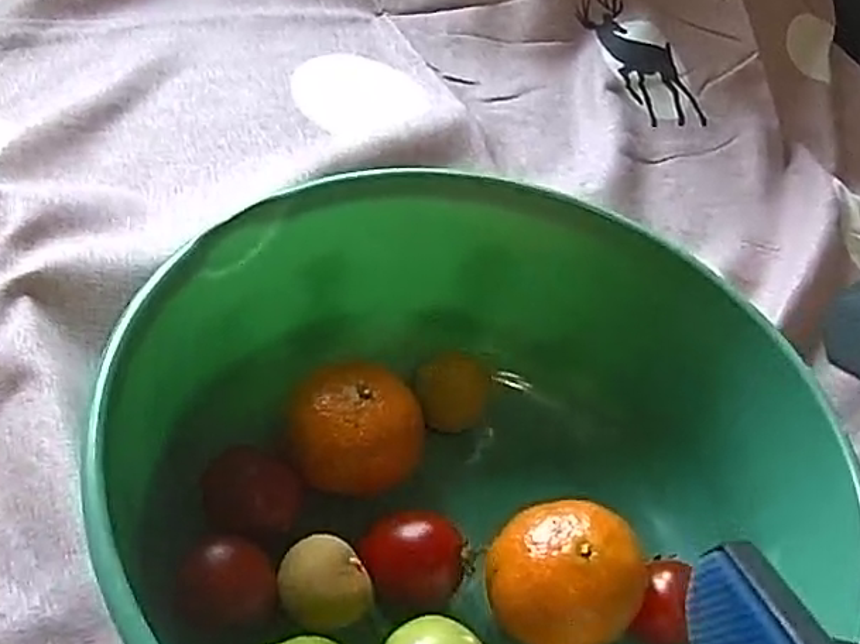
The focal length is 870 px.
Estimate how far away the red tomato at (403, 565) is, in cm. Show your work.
True span ≈ 2.8 cm
Edges: (371, 580), (464, 540)
Span in pixels = √((464 - 371)² + (580 - 540)²) = 101 px
Depth = focal length × true span / span in pixels = 870 × 2.8 / 101 = 24.1 cm
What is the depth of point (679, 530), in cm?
25.8
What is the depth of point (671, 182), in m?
0.43
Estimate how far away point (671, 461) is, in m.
0.27
